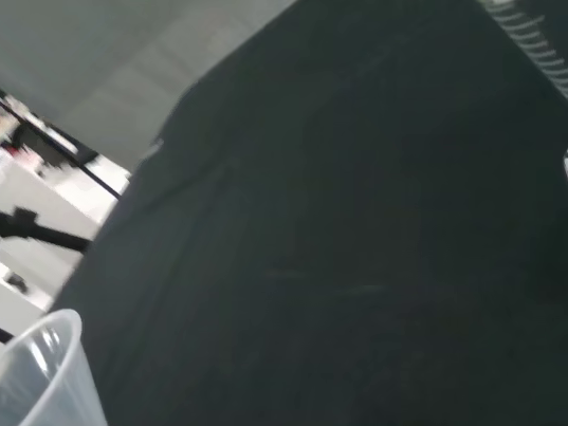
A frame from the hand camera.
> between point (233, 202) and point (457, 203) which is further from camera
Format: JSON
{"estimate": "point (233, 202)"}
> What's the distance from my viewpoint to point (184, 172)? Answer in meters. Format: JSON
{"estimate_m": 0.673}
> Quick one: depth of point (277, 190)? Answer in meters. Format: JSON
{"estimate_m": 0.472}
